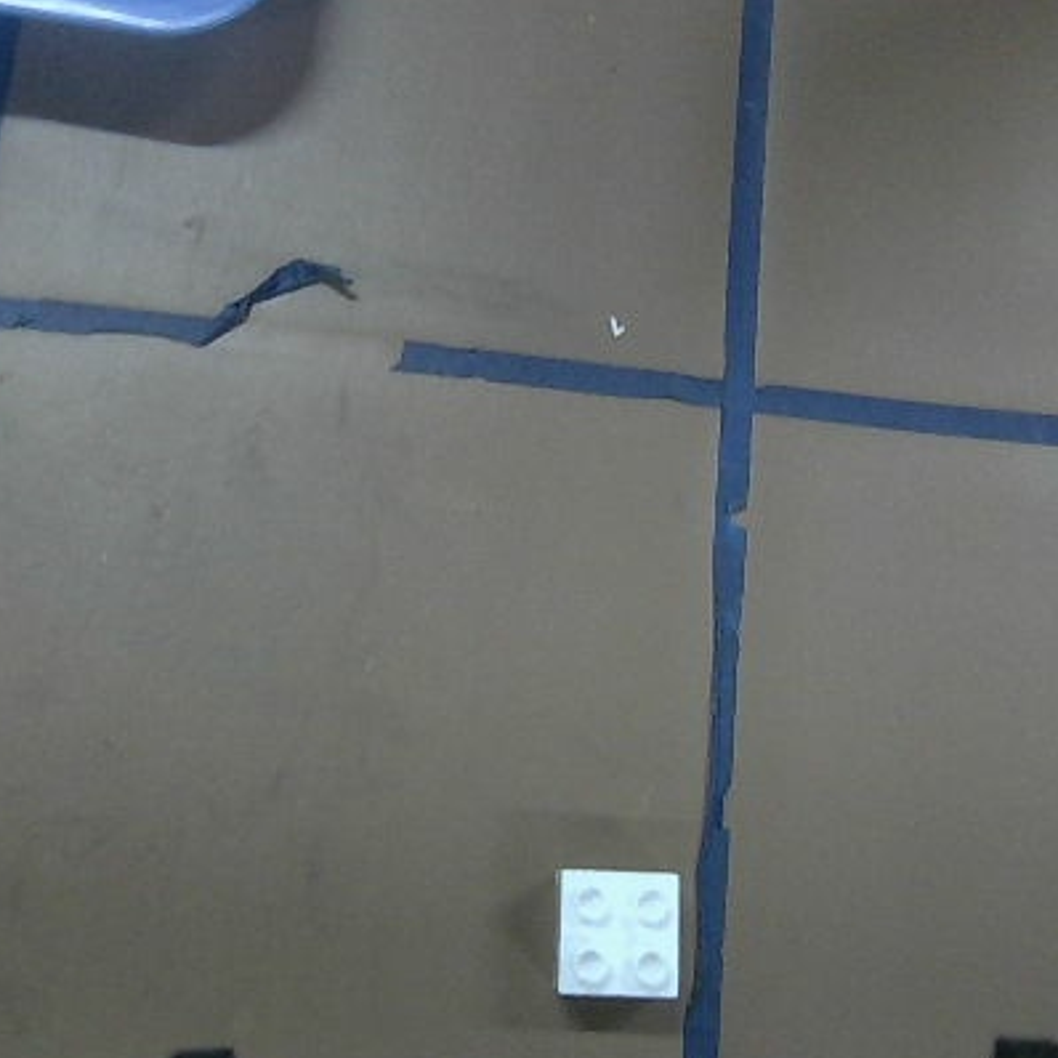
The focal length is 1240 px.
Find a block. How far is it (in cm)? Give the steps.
Position in the image: (620, 915)
Endpoints: (618, 873), (618, 998)
Size in pixels = 998 - 873 = 125 px
Real size ≈ 3.2 cm
Distance = focal length · real size / size in pixels = 1240 · 3.2 / 125 = 31.7 cm
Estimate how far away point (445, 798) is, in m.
0.35
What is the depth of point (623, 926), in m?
0.33
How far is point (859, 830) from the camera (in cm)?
35.7
